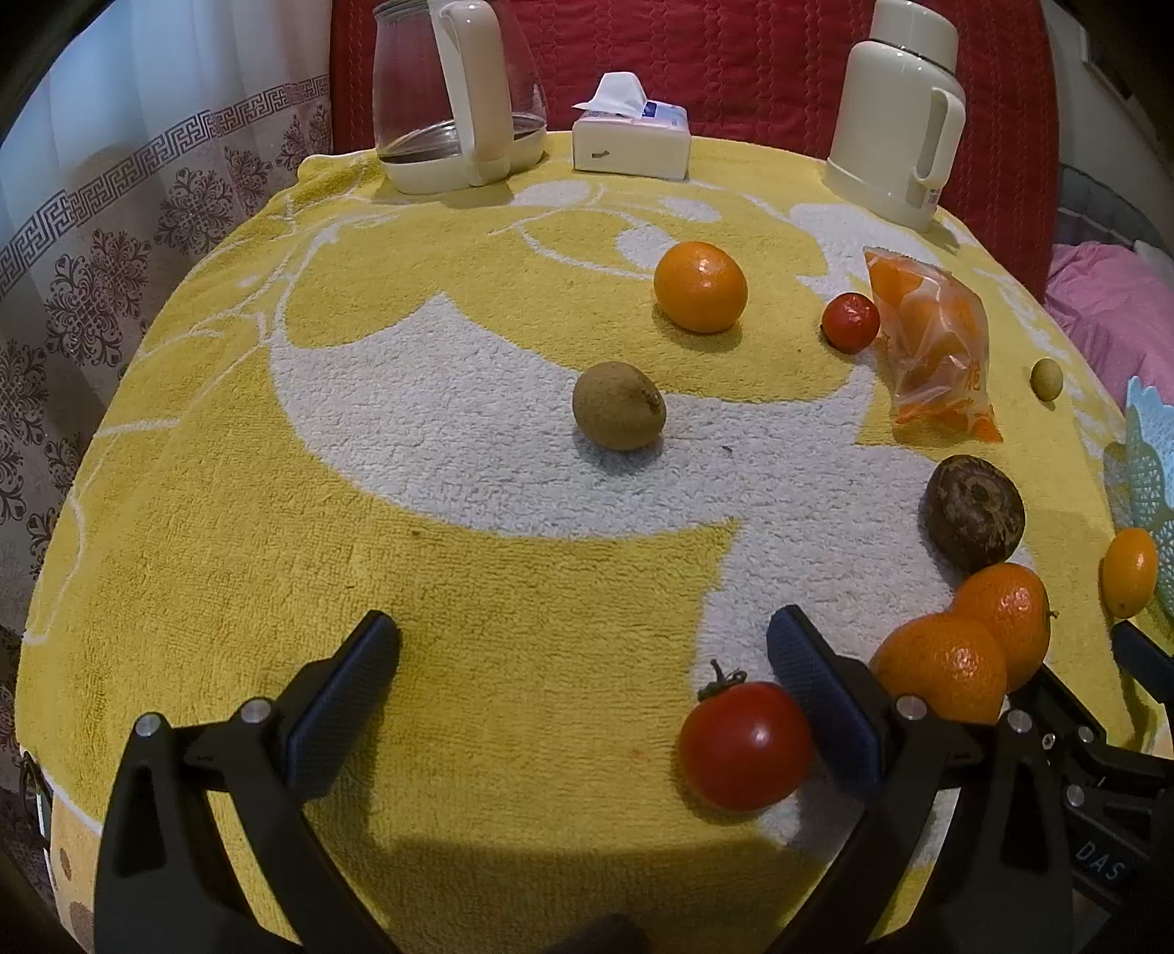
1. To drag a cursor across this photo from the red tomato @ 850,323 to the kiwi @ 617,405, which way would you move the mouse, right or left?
left
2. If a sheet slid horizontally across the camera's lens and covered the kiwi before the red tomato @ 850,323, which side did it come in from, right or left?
left
